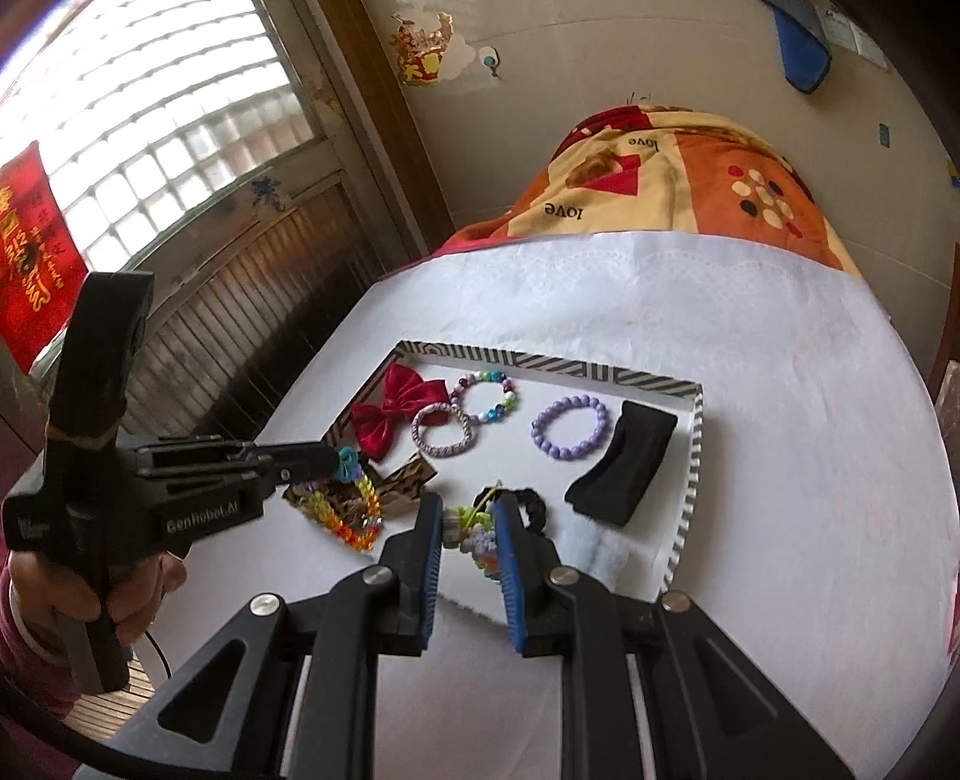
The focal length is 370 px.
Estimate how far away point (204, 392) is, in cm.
46.3
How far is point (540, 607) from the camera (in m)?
0.070
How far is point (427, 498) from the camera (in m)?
0.120
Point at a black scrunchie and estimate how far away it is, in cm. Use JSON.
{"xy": [528, 497], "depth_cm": 27.9}
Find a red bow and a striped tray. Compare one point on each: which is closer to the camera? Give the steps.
Red bow: pixel (408, 393), depth ≈ 37.8 cm
Striped tray: pixel (504, 453), depth ≈ 32.3 cm
Depths: 32.3 < 37.8
Closer: striped tray
